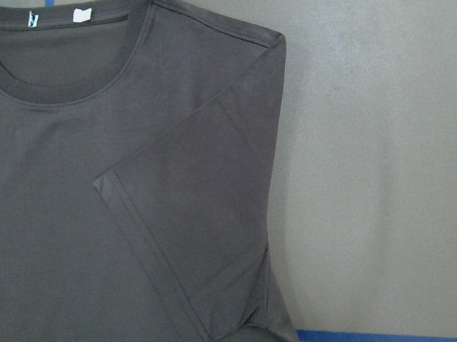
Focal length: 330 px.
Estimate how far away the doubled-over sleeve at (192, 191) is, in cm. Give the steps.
Actual size ≈ 15.4 cm
Edge pixels: (101, 195), (269, 188)
Size in the image = √((269 − 101)² + (195 − 188)²) = 168 px
Depth = focal length × actual size / size in the image = 330 × 15.4 / 168 = 30.2 cm
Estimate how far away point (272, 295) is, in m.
0.266
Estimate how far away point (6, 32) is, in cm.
33.3
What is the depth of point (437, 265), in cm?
25.7
